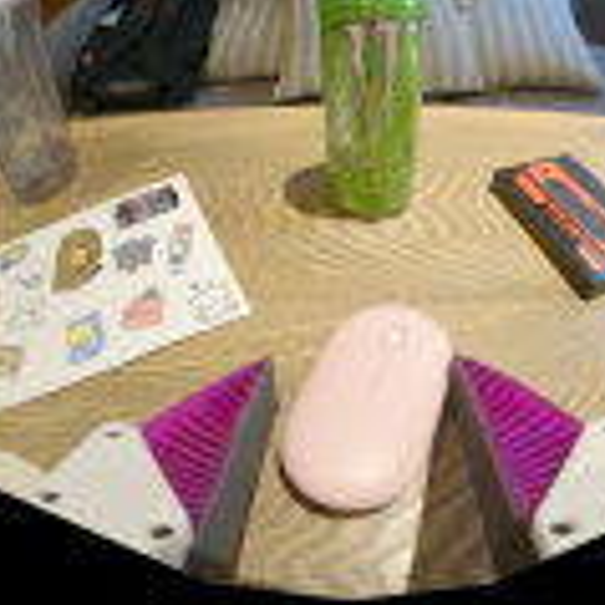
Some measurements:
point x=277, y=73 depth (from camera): 93.8 centimeters
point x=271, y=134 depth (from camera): 35.7 centimeters
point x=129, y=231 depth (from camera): 29.4 centimeters
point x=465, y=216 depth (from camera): 27.4 centimeters
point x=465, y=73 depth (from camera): 80.4 centimeters
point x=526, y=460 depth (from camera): 9.5 centimeters
